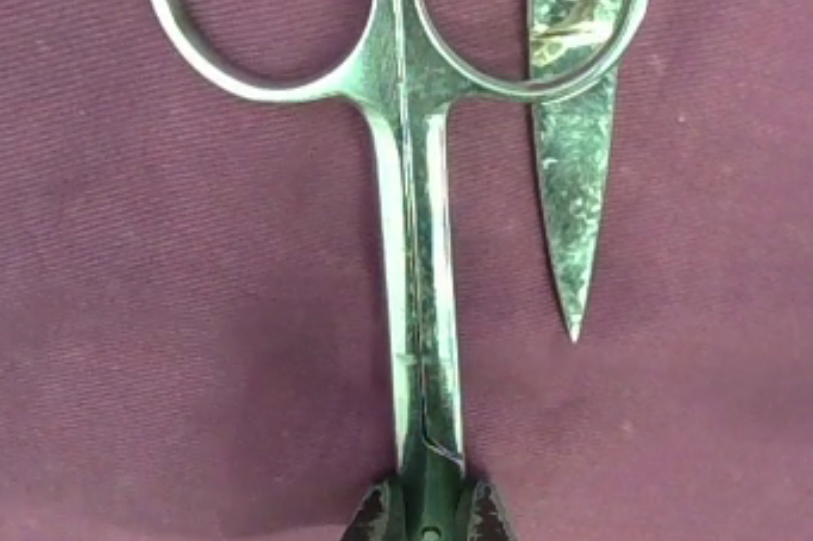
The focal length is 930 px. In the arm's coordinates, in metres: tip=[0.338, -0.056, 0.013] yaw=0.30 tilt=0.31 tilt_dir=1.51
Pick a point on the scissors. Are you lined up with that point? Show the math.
Scissors: pixel (418, 210)
Spot straight below the gripper: (440, 492)
Error right in the image ~ -0.002 m
Error up in the image ~ 0.051 m
Image right, in the arm's axes = (cos(yaw), sin(yaw)) = (cos(0.30), sin(0.30)) = (0.955, 0.296)
Image up, in the arm's axes = (-sin(yaw), cos(yaw)) = (-0.296, 0.955)
Move = error right * image right + error up * image up = -0.002 * (0.955, 0.296) + 0.051 * (-0.296, 0.955) = (-0.017, 0.048) m
New position = tip + move = (0.338, -0.056) + (-0.017, 0.048) = (0.321, -0.008) m
Distance to move = sqrt((-0.017)**2 + 0.048**2) = 0.051 m
Lined up (within 0.02 m)? 0.051 >= 0.02, so no
